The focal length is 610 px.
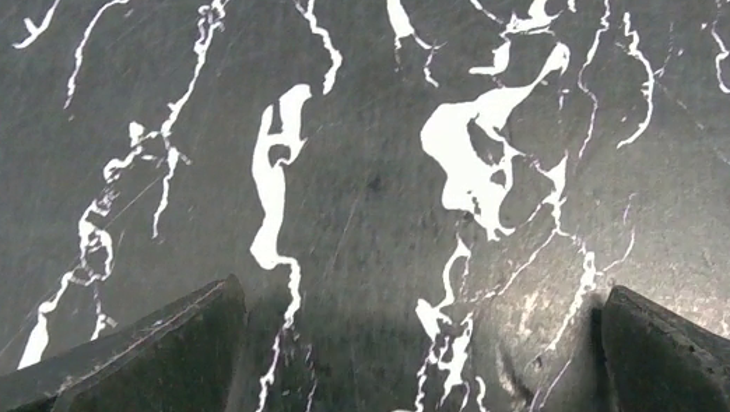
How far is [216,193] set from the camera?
0.560 feet

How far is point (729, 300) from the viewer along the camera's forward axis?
14.3cm

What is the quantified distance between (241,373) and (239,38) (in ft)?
0.311

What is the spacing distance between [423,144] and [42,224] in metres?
0.107

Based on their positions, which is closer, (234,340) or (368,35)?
(234,340)

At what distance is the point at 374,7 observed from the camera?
177 mm

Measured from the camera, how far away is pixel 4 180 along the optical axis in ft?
0.594

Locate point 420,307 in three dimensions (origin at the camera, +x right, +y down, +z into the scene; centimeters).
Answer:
(1.5, 2.6, 15.5)

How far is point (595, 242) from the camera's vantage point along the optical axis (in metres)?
0.152

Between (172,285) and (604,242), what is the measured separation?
0.115 metres

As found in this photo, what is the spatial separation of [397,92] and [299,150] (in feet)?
0.103

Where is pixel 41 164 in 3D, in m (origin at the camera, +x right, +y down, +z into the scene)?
(-0.091, -0.012, 0.181)

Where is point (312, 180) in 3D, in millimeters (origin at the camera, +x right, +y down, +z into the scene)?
(-14, -7, 168)

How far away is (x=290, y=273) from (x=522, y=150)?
70mm

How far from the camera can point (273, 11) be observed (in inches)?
7.16

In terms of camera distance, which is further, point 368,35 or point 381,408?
point 368,35

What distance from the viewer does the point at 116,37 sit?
0.615ft

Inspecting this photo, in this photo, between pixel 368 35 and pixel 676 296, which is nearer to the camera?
pixel 676 296

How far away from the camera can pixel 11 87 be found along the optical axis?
18.8 centimetres

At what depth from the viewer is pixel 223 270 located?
16.5 centimetres
